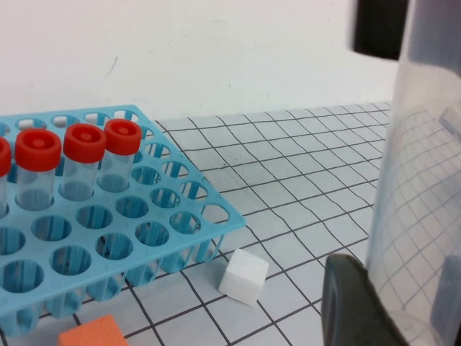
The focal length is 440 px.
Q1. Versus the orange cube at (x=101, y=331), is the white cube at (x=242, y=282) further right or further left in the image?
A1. Right

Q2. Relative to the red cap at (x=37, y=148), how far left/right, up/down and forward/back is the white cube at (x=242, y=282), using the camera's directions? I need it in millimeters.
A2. 142 mm to the right; 111 mm down; 73 mm forward

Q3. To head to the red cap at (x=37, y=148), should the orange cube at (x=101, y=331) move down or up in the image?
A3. Up

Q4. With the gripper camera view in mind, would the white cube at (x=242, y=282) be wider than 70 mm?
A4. No

